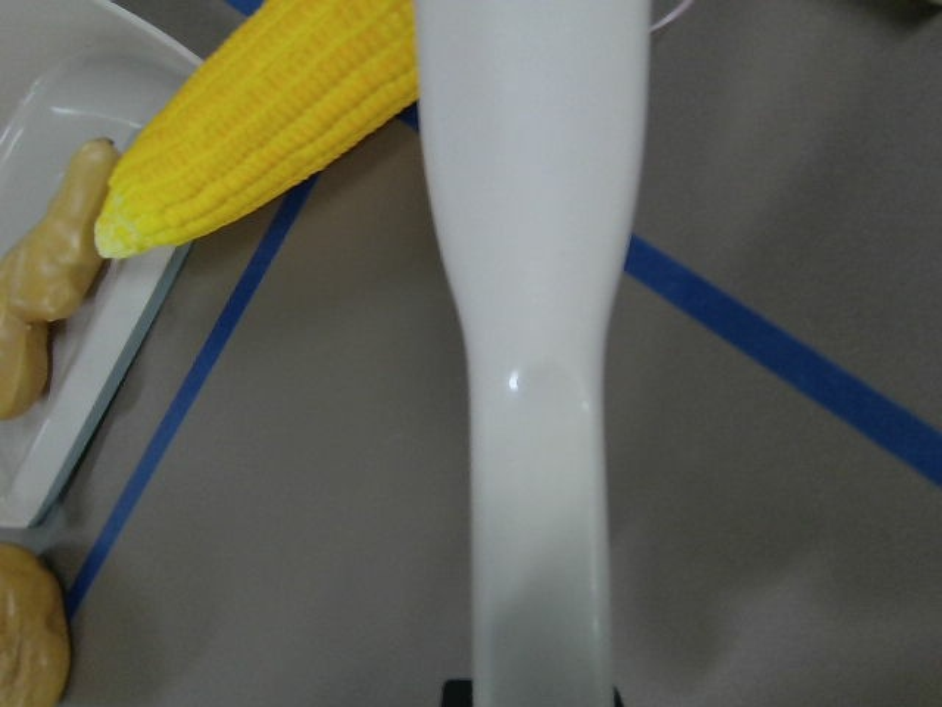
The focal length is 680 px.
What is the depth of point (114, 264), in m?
0.304
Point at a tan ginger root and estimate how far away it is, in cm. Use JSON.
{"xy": [50, 268], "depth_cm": 29.2}
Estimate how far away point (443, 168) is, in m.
0.114
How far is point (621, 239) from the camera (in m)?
0.113
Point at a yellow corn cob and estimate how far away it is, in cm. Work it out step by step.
Position in the image: (312, 74)
Endpoints: (207, 61), (296, 182)
Span in pixels = √((296 − 207)² + (182 − 61)²) = 150 px
Physical span ≈ 4.9 cm
Depth = focal length × physical span / span in pixels = 680 × 4.9 / 150 = 22.2 cm
